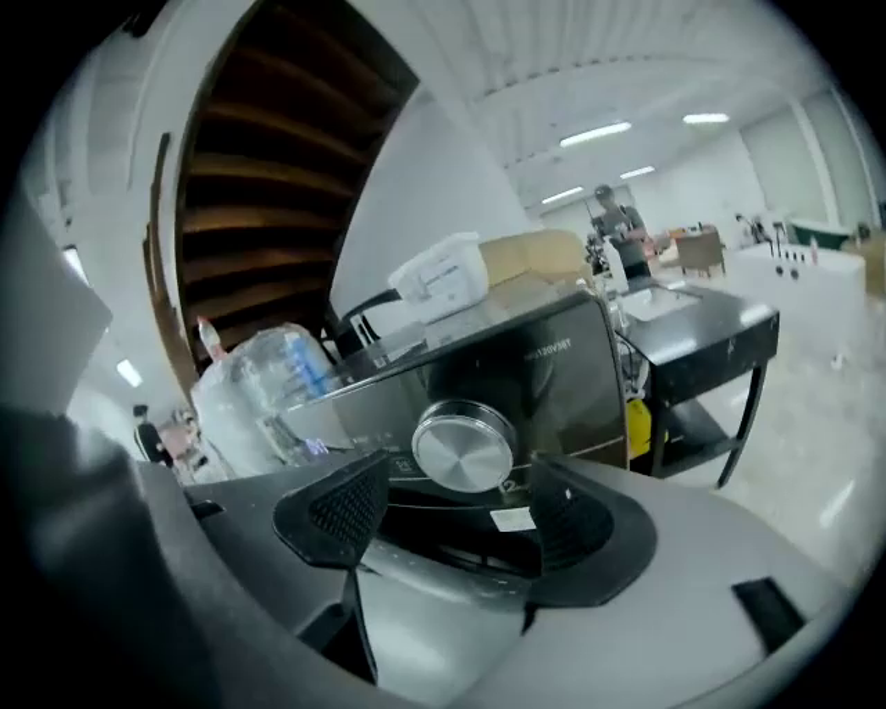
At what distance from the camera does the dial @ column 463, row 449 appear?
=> around 115 mm
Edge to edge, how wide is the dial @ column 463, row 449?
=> around 60 mm
